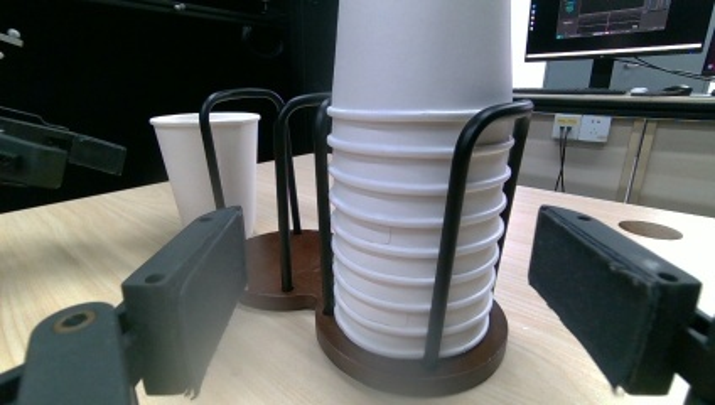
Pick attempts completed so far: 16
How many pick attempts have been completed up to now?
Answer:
16 attempts
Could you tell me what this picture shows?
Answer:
A robot gripper's dark jaws are on either side of a stack of white cups in a black wire holder with a dark wooden base, with another white cup standing nearby and a monitor in the background.
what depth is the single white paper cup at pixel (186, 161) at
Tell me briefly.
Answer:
About 28.0 cm from the camera.
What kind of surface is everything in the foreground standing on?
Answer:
A light wood-look tabletop
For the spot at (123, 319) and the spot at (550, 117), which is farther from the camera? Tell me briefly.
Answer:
The spot at (550, 117) is farther.
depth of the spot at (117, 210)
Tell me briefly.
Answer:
Somewhere near 41.1 cm.
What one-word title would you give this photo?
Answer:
Cups
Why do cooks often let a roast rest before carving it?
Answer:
Resting helps the meat hold on to its juices when it is sliced.
